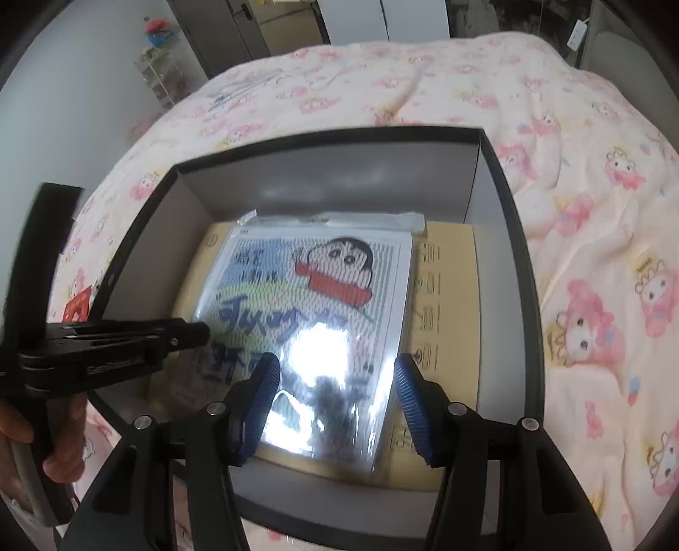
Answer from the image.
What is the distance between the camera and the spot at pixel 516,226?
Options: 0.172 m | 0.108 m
0.108 m

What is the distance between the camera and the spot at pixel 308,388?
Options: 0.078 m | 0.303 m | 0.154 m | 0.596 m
0.154 m

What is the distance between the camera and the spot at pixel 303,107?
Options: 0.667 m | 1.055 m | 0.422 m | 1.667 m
0.422 m

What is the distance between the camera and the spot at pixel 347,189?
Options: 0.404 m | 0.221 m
0.221 m

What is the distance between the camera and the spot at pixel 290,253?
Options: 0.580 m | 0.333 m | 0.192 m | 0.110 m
0.192 m

